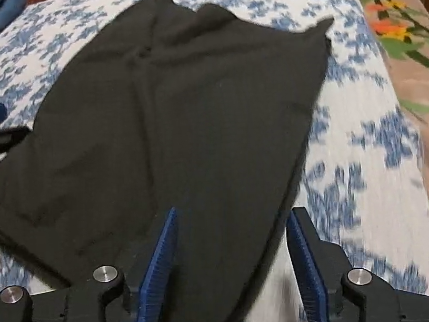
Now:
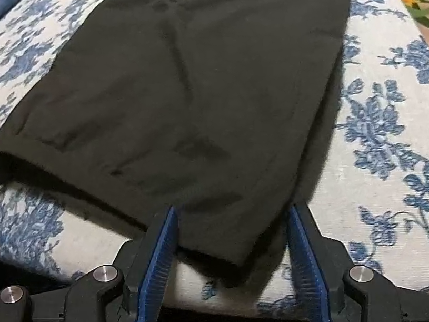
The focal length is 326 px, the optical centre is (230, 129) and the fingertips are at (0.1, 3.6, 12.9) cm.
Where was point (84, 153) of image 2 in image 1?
[54, 228]
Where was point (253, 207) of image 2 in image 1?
[210, 303]
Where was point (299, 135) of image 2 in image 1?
[261, 227]
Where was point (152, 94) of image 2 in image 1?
[120, 168]
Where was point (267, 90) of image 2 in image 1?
[232, 172]
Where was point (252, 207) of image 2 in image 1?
[209, 303]
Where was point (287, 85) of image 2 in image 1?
[252, 169]
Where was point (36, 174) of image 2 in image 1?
[8, 238]
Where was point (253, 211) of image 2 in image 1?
[209, 307]
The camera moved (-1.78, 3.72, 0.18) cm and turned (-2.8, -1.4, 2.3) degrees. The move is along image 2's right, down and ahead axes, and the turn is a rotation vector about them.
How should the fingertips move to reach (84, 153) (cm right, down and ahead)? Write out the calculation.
Same point in image 1: (54, 228)
Lens distortion: too large to triangulate
Estimated depth ~ 15.5 cm
Right of the camera ~ -7.5 cm
Down from the camera ~ 1.3 cm
From the fingertips = (right, down, depth) - fingertips = (-7.5, 1.3, 15.5) - (0.1, 3.6, 12.9) = (-7.6, -2.3, 2.6) cm
Is that point where the fingertips would close? no
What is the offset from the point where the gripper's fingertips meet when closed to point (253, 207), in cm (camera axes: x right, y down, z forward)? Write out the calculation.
Same point in image 1: (210, 303)
Lens distortion: too large to triangulate
Estimated depth ~ 12.1 cm
Right of the camera = (x - centre x) * depth / focal length = (253 - 230) * 12.1 / 326 = 0.9 cm
Down from the camera = (y - centre y) * depth / focal length = (207 - 129) * 12.1 / 326 = 2.9 cm
From the fingertips = (right, down, depth) - fingertips = (0.9, 2.9, 12.1) - (0.1, 3.6, 12.9) = (0.8, -0.7, -0.8) cm
Is that point where the fingertips would close? yes
